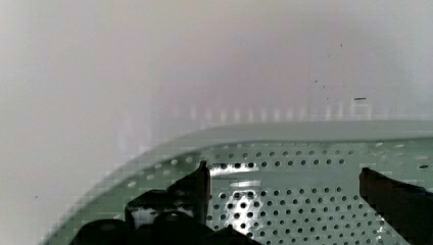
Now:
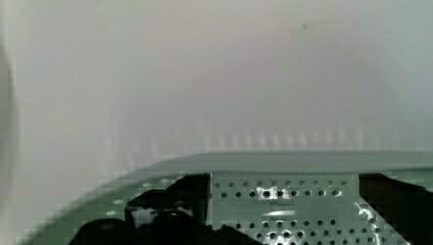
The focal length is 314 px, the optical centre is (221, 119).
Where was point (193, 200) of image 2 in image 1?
on the gripper
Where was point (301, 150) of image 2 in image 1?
out of view
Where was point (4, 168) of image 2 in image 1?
out of view
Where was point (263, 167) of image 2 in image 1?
out of view
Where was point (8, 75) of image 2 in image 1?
out of view
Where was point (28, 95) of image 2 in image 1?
out of view
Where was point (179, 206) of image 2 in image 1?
on the gripper
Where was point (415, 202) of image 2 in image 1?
on the gripper
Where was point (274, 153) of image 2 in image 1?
out of view
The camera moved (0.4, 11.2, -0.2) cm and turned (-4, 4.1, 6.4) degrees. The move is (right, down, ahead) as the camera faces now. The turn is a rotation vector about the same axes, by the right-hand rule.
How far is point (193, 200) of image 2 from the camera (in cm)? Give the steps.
In image 1: it moves with the camera, so can't triangulate
Estimated depth: about 11.9 cm
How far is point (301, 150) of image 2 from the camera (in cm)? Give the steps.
In image 1: out of view, so can't triangulate
Estimated depth: about 20.0 cm
